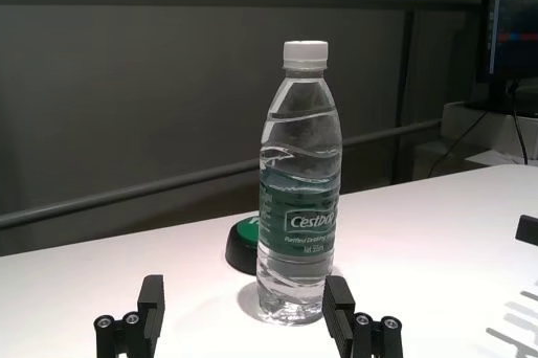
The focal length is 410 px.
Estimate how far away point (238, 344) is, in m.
0.31
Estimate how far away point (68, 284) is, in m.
0.40
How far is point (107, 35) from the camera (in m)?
0.82
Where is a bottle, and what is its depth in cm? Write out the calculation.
Position in the image: (301, 139)
Edges: (296, 324), (304, 41)
Size in the image = √((304 - 296)² + (324 - 41)²) = 283 px
Real size ≈ 22.3 cm
Distance = focal length · real size / size in the image = 410 · 22.3 / 283 = 32.3 cm
